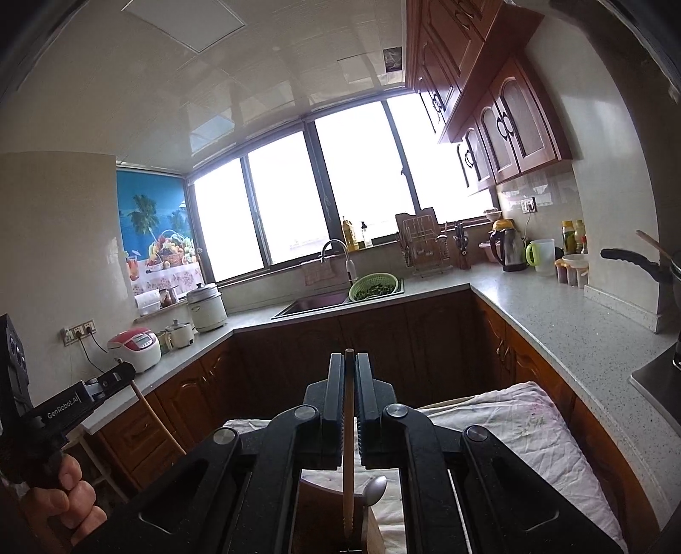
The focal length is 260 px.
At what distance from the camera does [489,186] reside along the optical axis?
3.997 ft

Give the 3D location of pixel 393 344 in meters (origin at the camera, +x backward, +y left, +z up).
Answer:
(-1.386, -0.258, -0.280)

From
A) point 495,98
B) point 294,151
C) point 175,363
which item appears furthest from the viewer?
point 294,151

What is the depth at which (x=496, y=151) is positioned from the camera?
0.99m

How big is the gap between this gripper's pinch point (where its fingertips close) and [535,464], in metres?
0.41

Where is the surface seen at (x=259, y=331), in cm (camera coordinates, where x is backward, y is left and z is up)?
(-152.8, 52.5, -23.5)

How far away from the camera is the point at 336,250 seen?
6.441 ft

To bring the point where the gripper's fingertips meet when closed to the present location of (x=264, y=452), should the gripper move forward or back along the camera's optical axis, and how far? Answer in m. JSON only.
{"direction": "back", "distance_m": 0.071}

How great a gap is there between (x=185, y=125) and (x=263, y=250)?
1.30 meters

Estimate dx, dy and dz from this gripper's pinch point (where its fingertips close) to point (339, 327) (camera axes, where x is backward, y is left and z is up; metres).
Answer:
(-1.293, 0.037, -0.153)

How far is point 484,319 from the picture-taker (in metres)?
1.07

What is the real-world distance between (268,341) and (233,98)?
1.65 metres

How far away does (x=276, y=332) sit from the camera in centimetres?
150.4

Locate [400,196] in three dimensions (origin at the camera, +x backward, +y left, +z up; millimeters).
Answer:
(-1932, -424, 751)

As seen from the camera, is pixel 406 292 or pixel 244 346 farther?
pixel 244 346

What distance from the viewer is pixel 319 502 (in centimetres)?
20.9

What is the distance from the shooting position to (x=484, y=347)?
44.02 inches

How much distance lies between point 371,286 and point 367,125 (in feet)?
4.42

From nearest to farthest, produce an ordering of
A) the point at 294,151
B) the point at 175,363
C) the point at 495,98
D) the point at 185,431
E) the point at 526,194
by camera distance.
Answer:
1. the point at 495,98
2. the point at 185,431
3. the point at 175,363
4. the point at 526,194
5. the point at 294,151

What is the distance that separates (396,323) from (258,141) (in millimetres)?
1972

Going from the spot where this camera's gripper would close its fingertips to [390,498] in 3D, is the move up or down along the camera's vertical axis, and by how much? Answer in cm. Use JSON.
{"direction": "down", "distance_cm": 29.0}

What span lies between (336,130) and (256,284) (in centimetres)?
148.2

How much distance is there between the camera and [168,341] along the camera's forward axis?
132.9 centimetres

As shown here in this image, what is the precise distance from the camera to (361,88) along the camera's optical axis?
5.276ft

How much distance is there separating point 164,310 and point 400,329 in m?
1.65

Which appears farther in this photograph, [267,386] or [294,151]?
[294,151]

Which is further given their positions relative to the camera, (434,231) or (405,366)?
(434,231)
